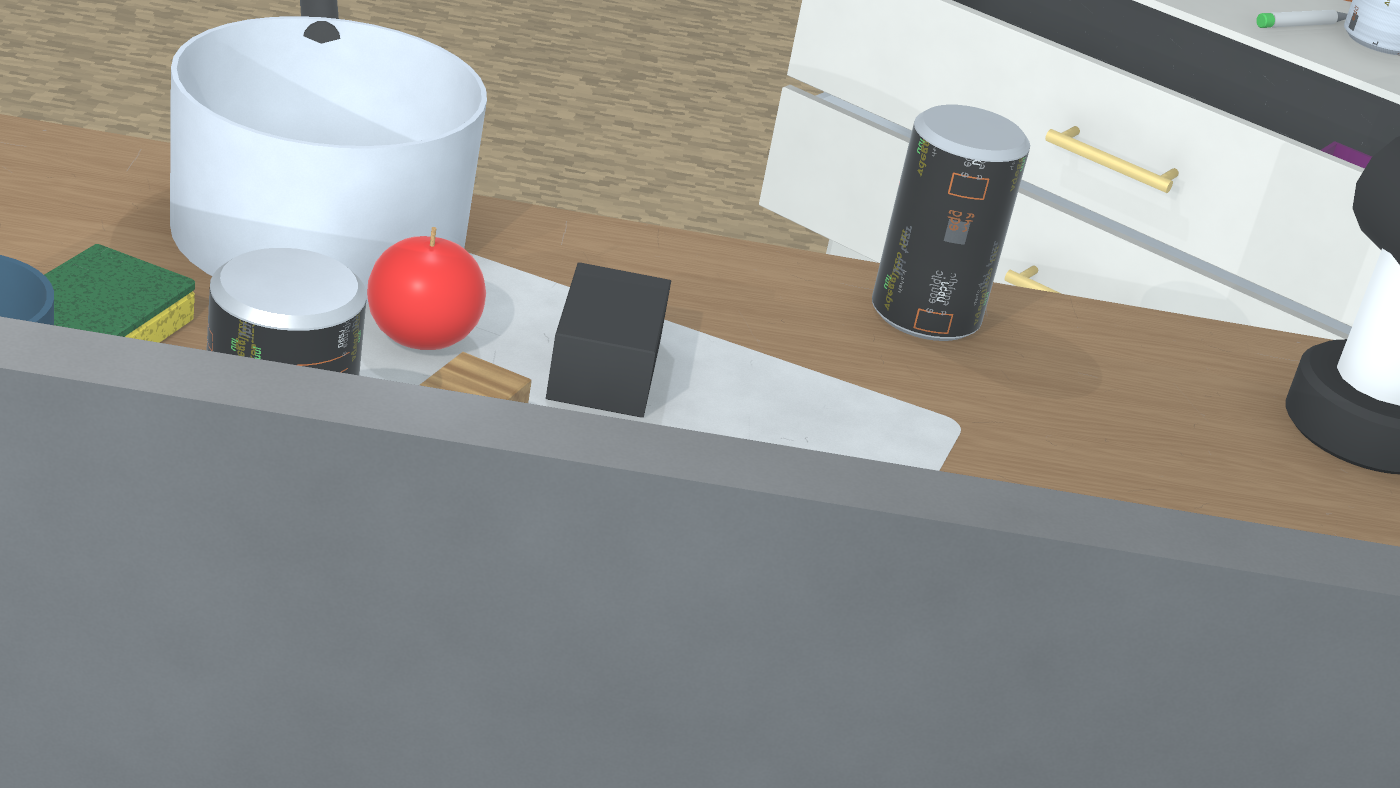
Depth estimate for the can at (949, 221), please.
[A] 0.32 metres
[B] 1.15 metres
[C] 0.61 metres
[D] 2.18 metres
[B]

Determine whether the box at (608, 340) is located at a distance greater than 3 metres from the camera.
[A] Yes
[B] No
[B]

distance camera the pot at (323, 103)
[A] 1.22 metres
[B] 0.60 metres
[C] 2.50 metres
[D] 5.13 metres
[A]

